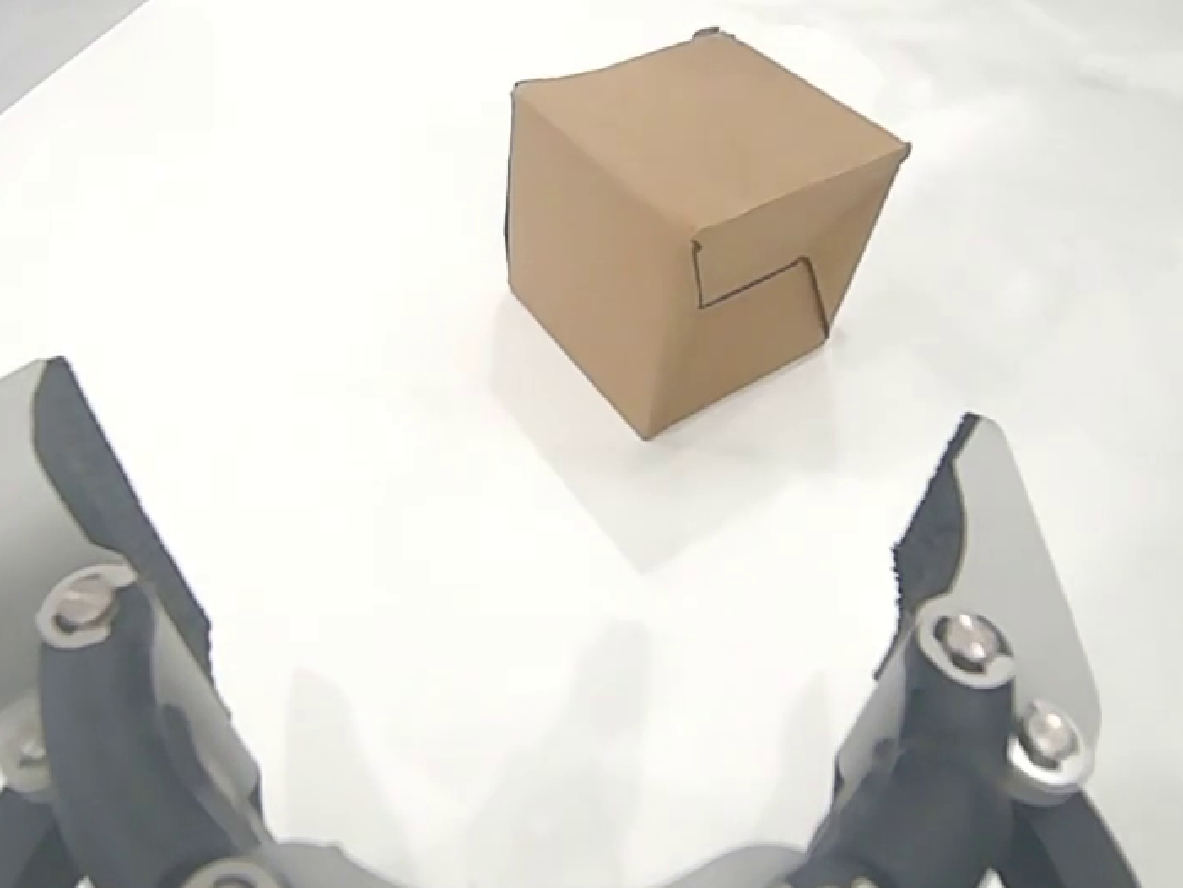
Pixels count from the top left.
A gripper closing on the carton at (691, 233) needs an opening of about 12.0 cm.
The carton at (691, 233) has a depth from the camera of 20.0 cm.
